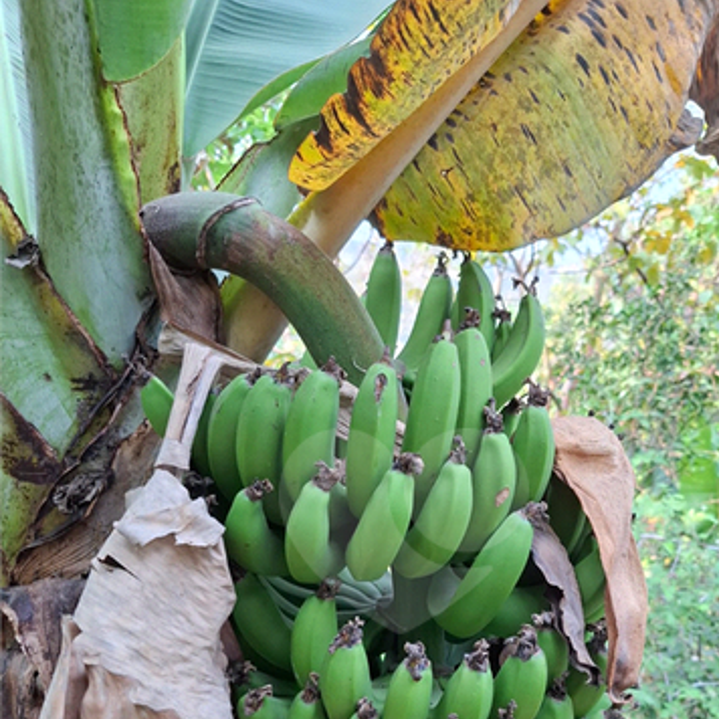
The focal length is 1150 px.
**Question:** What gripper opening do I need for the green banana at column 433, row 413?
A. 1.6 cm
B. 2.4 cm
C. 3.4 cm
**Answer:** C.

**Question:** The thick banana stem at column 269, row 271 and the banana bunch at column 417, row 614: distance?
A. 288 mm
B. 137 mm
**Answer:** A.

